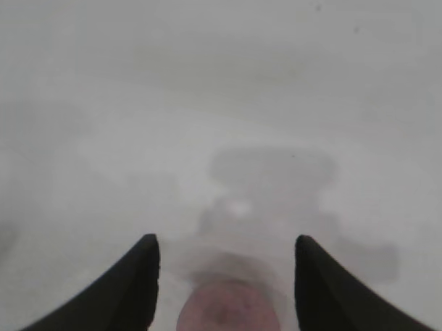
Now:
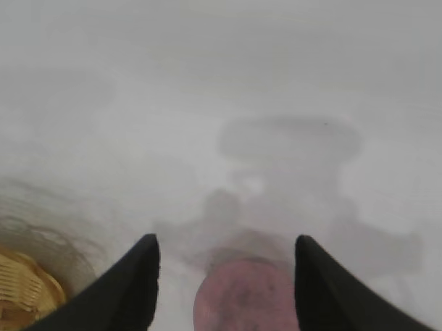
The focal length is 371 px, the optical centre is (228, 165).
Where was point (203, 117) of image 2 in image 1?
[184, 151]
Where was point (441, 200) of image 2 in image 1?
[396, 222]
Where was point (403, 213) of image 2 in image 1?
[363, 234]
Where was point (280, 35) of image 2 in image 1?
[250, 79]
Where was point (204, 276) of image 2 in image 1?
[186, 299]
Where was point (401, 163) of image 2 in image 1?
[359, 189]
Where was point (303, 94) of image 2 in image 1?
[272, 130]
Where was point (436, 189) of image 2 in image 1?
[391, 212]
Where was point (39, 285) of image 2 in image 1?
out of view
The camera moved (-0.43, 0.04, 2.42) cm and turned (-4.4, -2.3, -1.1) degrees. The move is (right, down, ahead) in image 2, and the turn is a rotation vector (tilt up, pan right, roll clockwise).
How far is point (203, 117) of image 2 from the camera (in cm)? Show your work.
Same point in image 1: (184, 151)
Lens distortion: small
With the camera's turn undone = (184, 151) rotated by (4.4, 2.3, 1.1) degrees = (199, 122)
Parallax in y = 122 - 117 = 5 px, too small to triangulate
Depth ≈ 23.5 cm
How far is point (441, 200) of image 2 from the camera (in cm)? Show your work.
Same point in image 1: (396, 222)
Lens distortion: small
With the camera's turn undone = (396, 222) rotated by (4.4, 2.3, 1.1) degrees = (412, 197)
Parallax in x = 412 - 441 = -29 px
Pixels from centre = 412 - 228 = 184 px
Depth = (focal length * move right - pixels from centre * move ahead) / parallax = (371 * (-0.43) - 184 * 2.42) / (-29) = (-159.53 - 445.28) / (-29) = -604.81 / (-29) = 20.9 cm
